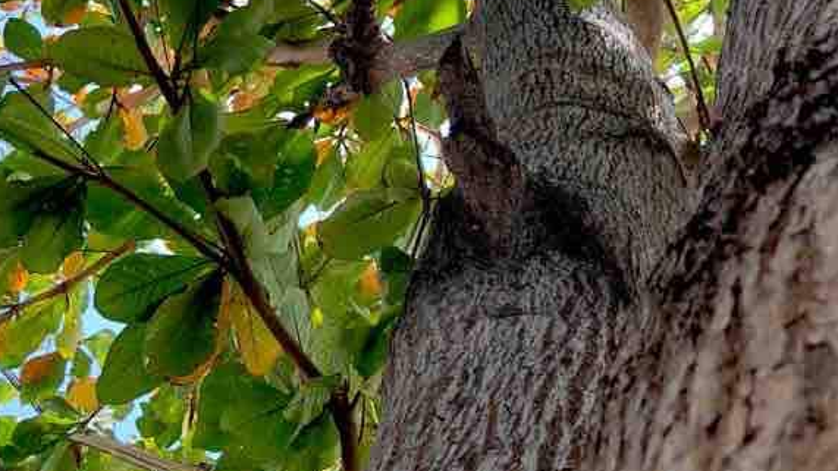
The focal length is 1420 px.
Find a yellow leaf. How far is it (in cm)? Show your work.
Position in the image: (247, 330)
Endpoints: (225, 280), (269, 371)
Size in pixels = sqrt((269 - 225)^2 + (371 - 280)^2) = 101 px
Real size ≈ 11.1 cm
Distance from the camera = focal length * real size / size in pixels = 1420 * 11.1 / 101 = 156.1 cm
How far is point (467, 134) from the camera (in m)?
1.536
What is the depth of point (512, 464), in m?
1.233
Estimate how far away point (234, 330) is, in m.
1.625
